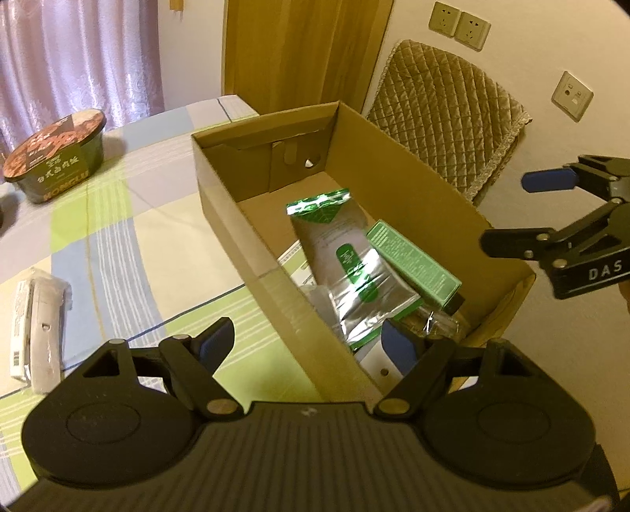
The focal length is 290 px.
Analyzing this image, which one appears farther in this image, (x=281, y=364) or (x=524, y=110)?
(x=524, y=110)

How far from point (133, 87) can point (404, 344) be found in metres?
1.52

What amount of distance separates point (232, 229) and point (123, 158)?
0.34 meters

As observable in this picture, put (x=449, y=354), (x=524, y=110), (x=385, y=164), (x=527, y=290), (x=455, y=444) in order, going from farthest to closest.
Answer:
(x=524, y=110)
(x=385, y=164)
(x=527, y=290)
(x=449, y=354)
(x=455, y=444)

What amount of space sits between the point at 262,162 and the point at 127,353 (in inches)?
12.87

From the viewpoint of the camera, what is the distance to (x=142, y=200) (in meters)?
0.38

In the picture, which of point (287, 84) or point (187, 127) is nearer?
point (187, 127)

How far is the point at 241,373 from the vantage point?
10.70 inches

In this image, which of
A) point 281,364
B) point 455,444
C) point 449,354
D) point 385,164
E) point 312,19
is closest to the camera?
point 455,444

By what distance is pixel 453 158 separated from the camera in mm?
650

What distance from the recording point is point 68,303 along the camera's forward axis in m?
0.27

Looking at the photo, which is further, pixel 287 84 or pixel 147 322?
pixel 287 84

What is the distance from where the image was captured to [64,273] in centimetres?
29.0

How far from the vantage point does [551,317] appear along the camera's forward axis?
60.7 centimetres

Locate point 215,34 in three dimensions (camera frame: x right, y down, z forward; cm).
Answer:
(-21.0, -48.8, 50.4)

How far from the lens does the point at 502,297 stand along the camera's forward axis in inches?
10.83

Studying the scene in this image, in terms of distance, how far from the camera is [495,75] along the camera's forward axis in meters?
0.51

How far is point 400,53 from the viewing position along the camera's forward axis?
63.6 centimetres

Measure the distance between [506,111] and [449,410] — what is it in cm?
68.3

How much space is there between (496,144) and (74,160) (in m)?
0.83

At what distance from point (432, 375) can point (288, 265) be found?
0.848 feet

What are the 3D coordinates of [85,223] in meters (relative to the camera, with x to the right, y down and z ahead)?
(-0.330, -0.041, 0.341)

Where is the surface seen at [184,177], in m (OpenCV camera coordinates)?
(-0.193, -0.114, 0.420)
